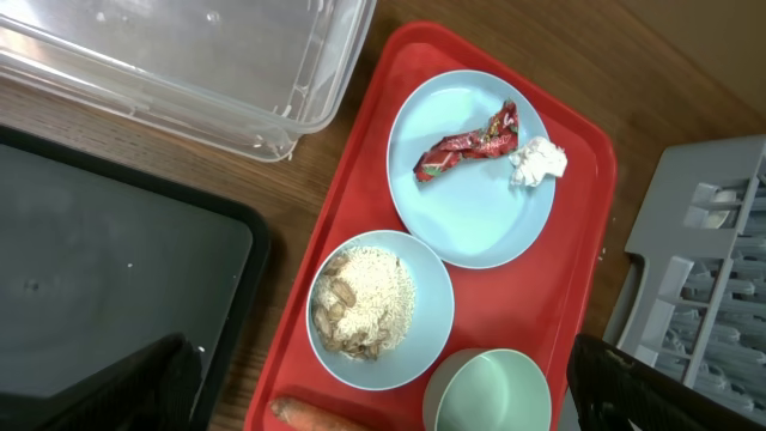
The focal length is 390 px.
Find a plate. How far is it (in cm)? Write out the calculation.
Pixel: (474, 216)
Opposite edges: (454, 72), (484, 267)
Size in pixels = √((484 − 454)² + (267 − 72)²) = 197 px
Real size ≈ 18.3 cm
Depth = focal length × real size / size in pixels = 390 × 18.3 / 197 = 36.2 cm
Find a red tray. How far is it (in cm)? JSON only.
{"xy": [520, 299], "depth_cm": 39.6}
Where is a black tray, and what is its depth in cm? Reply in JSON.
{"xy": [134, 253], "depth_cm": 27.1}
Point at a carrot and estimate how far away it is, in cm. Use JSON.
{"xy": [291, 407], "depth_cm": 29.2}
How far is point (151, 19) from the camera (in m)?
0.284
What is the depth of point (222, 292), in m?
0.291
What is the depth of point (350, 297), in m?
0.304
